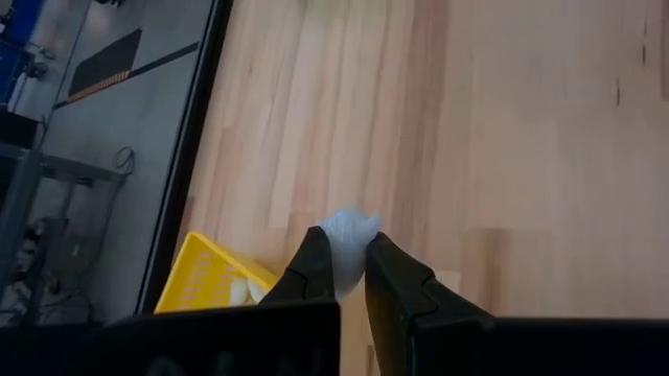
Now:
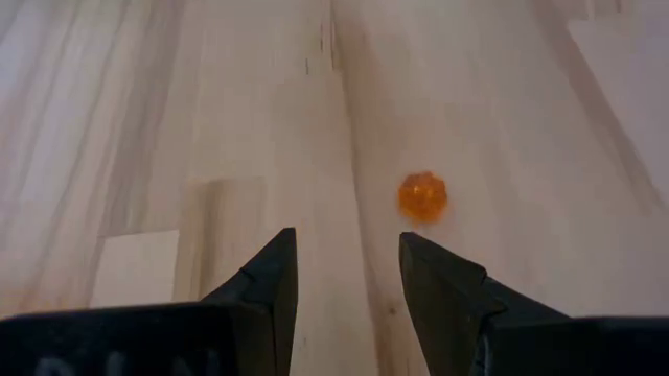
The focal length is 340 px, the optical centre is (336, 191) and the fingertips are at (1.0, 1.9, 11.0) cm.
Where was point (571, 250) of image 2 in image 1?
out of view
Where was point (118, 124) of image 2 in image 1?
[394, 153]
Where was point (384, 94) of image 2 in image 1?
out of view
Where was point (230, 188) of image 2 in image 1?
[513, 238]
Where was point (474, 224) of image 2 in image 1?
out of view
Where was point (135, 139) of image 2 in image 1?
[411, 171]
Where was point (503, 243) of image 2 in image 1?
out of view
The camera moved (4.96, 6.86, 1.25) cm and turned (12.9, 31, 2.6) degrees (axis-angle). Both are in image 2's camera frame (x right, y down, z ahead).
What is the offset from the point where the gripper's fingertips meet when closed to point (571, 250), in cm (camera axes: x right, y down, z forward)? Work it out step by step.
Same point in image 1: out of view, so can't triangulate
Estimated depth ≈ 14.8 cm
Right of the camera ≈ 10.4 cm
Down from the camera ≈ 2.6 cm
Offset = (right, down, depth) − fingertips = (10.4, 2.6, 14.8) − (1.0, 1.9, 11.0) = (9.4, 0.7, 3.8) cm
Between the fingers? no
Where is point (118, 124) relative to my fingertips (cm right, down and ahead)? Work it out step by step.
Same point in image 1: (394, 153)
Lens distortion: small
Without the rotation = (394, 153) rotated by (-12.9, -31, -2.6) degrees = (202, 234)
Parallax in y = 234 − 124 = 110 px
Pixels from centre = 234 − 191 = 43 px
Depth = (focal length × move down − pixels from centre × move ahead) / parallax = (340 × 6.86 − 43 × 1.25) / 110 = (2332.4 − 53.75) / 110 = 2278.65 / 110 = 20.7 cm
Right of the camera = (x − centre x) × depth / focal length = (118 − 336) × 20.7 / 340 = -13.3 cm
Down from the camera = (y − centre y) × depth / focal length = (124 − 191) × 20.7 / 340 = -4.1 cm
Offset = (right, down, depth) − fingertips = (-13.3, -4.1, 20.7) − (1.0, 1.9, 11.0) = (-14.3, -6.0, 9.7) cm
Between the fingers? no
